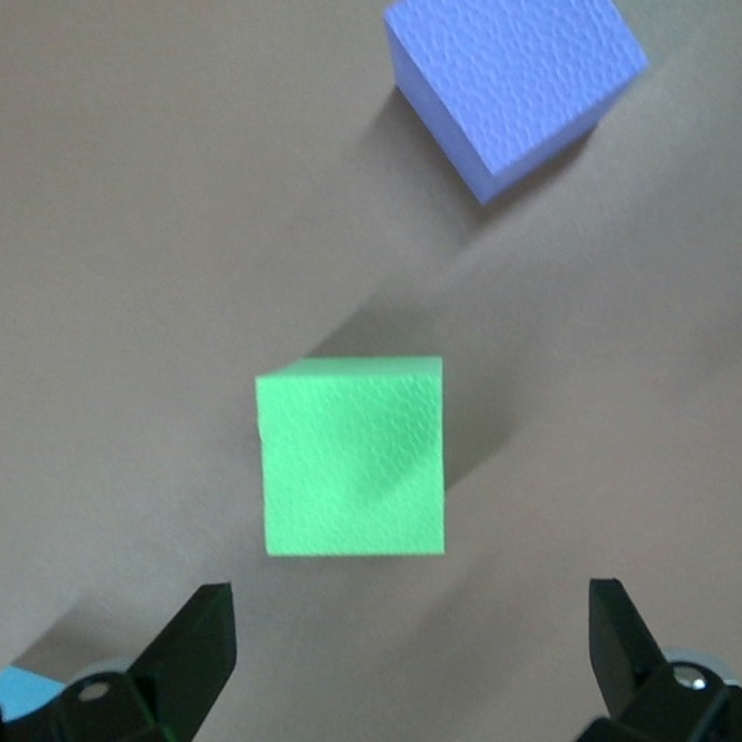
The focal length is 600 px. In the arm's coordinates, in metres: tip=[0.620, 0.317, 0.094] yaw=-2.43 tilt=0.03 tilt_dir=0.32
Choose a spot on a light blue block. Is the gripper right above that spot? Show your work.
Light blue block: pixel (21, 691)
Where the gripper would land: (421, 537)
Error right in the picture ~ -0.181 m
Error up in the picture ~ -0.089 m
Picture right, in the arm's axes = (cos(yaw), sin(yaw)) = (cos(-2.43), sin(-2.43)) = (-0.757, -0.653)
Picture up, in the arm's axes = (-sin(yaw), cos(yaw)) = (0.653, -0.757)
Move = error right * picture right + error up * picture up = -0.181 * (-0.757, -0.653) + (-0.089) * (0.653, -0.757) = (0.079, 0.186) m
Target = tip + move = (0.620, 0.317) + (0.079, 0.186) = (0.699, 0.503) m
Length of the move = sqrt(0.079**2 + 0.186**2) = 0.202 m
Lined up (within 0.02 m)? 0.202 >= 0.02, so no
